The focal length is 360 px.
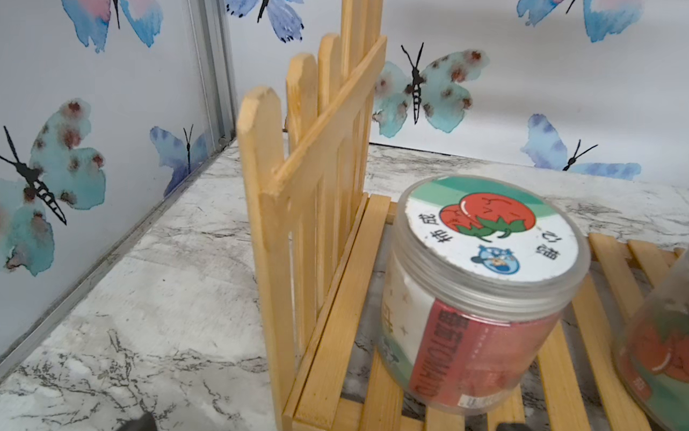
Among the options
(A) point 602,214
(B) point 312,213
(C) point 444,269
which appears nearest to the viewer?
(C) point 444,269

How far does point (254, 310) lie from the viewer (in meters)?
0.252

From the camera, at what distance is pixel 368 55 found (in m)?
0.220

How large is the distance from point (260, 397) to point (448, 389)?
0.349 ft

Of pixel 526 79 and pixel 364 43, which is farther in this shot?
pixel 526 79

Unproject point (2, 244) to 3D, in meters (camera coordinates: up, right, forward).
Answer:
(-0.022, -0.277, 0.274)

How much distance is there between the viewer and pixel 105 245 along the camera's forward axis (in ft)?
1.191

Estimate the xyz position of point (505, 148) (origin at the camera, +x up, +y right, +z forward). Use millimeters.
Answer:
(77, 198, 468)

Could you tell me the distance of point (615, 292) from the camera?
265mm

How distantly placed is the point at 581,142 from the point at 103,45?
0.530m

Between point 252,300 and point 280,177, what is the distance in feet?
0.550

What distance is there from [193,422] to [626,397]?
0.237m

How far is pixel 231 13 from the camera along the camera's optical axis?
0.469m

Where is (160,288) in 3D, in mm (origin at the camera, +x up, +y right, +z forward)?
(-52, -139, 262)

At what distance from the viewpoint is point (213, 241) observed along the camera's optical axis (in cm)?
30.5

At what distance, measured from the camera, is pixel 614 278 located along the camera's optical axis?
27.6 centimetres

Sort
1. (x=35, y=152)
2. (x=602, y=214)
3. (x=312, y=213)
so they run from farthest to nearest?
1. (x=602, y=214)
2. (x=35, y=152)
3. (x=312, y=213)

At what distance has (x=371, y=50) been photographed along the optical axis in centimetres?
22.8

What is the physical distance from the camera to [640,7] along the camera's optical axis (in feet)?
1.249

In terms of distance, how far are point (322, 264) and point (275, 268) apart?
0.270 feet

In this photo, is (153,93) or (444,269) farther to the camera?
(153,93)

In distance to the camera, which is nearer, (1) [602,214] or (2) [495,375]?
(2) [495,375]

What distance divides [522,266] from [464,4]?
0.357m
